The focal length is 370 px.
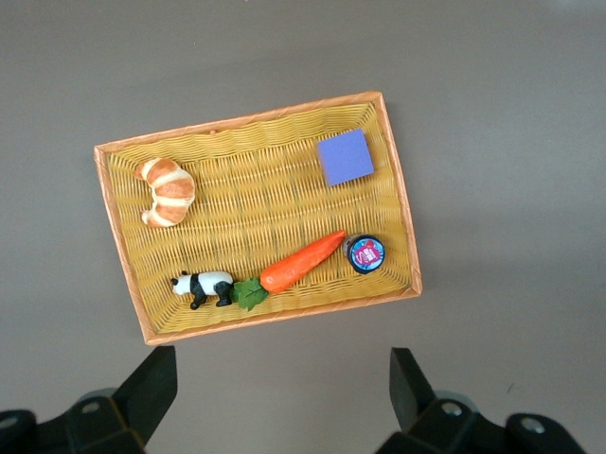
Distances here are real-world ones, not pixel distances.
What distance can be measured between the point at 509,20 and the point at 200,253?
57.4cm

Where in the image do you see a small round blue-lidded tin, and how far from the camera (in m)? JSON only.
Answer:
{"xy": [366, 253], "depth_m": 0.472}

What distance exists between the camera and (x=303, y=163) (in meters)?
0.546

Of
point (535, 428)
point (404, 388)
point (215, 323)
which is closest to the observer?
point (535, 428)

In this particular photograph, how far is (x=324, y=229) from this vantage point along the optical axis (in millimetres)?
553

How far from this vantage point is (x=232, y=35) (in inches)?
21.08

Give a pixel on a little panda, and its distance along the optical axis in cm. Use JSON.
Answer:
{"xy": [202, 286], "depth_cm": 52.8}

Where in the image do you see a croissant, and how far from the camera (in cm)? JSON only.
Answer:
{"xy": [168, 191], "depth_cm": 50.0}

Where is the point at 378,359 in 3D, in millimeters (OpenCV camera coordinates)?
(114, 203, 576)

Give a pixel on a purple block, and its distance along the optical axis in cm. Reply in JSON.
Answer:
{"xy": [345, 157], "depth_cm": 48.4}

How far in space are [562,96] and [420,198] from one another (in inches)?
10.19

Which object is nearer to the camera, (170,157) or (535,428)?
(535,428)

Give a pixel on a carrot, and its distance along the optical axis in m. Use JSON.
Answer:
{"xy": [301, 262], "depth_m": 0.529}

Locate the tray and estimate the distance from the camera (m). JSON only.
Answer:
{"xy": [118, 227], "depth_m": 0.499}

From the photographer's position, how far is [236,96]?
542mm

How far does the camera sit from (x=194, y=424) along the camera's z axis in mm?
584

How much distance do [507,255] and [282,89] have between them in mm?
425

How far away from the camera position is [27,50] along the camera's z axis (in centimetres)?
53.6

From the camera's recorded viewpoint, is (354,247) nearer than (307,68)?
Yes

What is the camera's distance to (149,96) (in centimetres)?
54.2

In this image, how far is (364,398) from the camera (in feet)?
1.907

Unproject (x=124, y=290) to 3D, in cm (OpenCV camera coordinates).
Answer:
(-28.1, 9.3, 56.5)

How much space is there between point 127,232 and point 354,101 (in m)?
0.360
